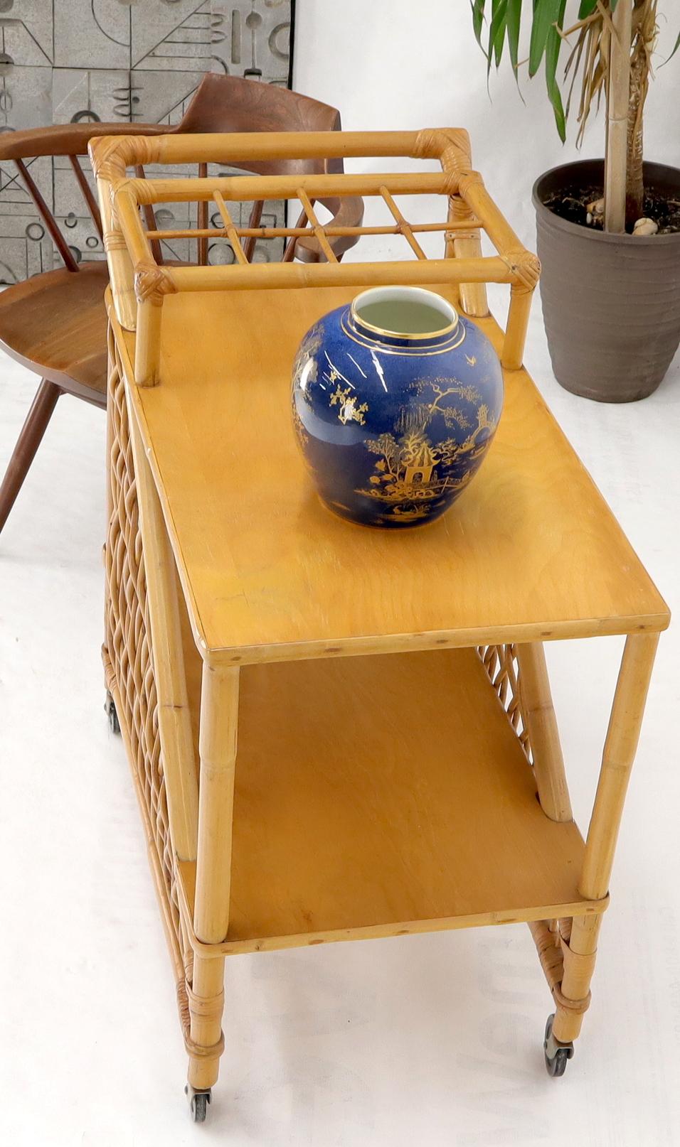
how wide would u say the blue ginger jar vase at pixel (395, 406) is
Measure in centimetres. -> about 18 centimeters
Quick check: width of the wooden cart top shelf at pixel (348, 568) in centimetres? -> about 35 centimeters
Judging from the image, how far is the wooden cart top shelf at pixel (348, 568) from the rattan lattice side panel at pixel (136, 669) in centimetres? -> about 49 centimeters
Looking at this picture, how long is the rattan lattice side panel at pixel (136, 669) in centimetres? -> about 75 centimeters
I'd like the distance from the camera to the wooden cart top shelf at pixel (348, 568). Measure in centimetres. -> about 168 centimeters
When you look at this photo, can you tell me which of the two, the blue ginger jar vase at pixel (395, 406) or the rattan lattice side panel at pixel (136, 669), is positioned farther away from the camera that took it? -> the rattan lattice side panel
